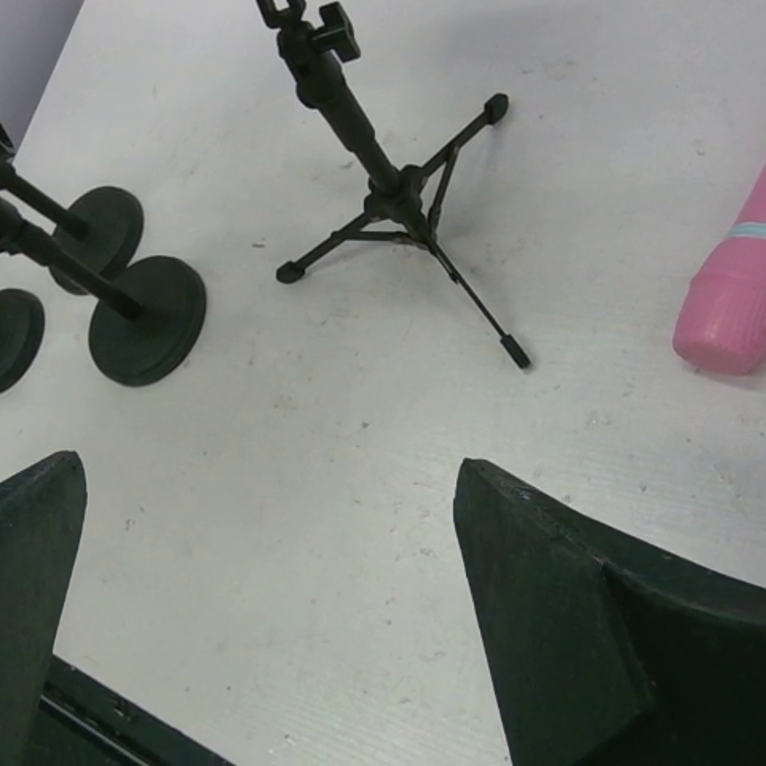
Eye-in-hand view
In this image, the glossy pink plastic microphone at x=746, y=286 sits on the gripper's right.
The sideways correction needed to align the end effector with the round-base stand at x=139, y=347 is 0.112 meters to the left.
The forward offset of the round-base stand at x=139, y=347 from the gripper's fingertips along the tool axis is 0.301 meters.
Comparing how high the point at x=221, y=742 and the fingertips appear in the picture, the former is lower.
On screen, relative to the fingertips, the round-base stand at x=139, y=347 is higher.
